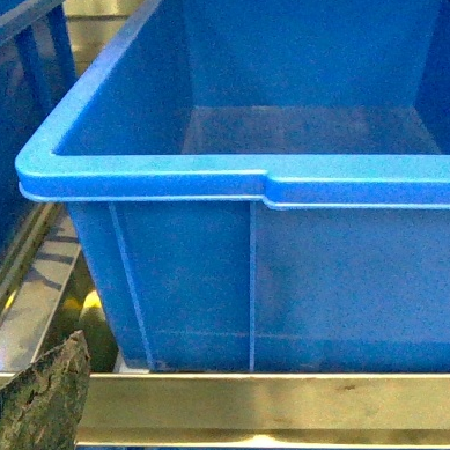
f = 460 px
The lateral offset of the blue box at pixel (x=329, y=189) from the gripper fingertips is 0.029 m to the right.
In the gripper's forward direction, the gap from the tips to the blue box at pixel (x=329, y=189) measures 0.099 m.
